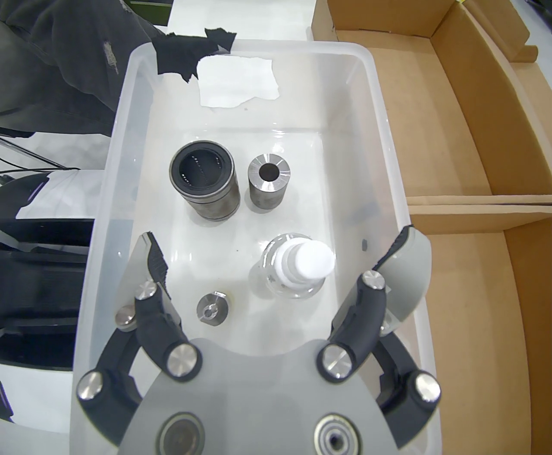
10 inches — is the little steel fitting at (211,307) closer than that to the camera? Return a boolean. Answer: True
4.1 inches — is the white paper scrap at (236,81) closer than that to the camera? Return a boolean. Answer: False
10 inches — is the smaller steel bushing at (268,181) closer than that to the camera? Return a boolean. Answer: True
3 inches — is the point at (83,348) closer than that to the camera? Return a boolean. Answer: False
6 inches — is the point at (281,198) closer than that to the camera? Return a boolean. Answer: False
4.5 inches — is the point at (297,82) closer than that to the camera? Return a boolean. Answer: False
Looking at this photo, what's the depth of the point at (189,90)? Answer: 7.8 inches
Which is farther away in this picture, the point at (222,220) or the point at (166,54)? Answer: The point at (222,220)
